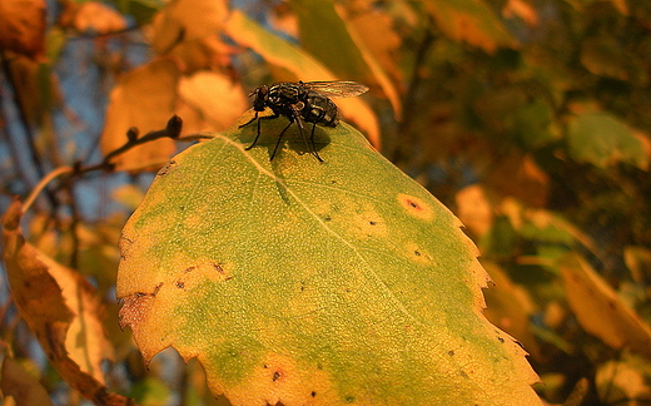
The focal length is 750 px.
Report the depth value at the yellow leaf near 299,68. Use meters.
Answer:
I'd say 0.09 m.
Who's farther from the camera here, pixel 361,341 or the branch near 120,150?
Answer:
That would be the branch near 120,150.
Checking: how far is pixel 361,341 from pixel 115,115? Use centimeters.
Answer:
Straight line: 5 cm.
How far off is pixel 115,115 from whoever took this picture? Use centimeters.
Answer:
It's 10 cm away.
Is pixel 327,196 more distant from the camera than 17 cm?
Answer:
nope
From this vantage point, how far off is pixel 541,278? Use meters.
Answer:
Pixel 541,278 sits about 0.13 m away.
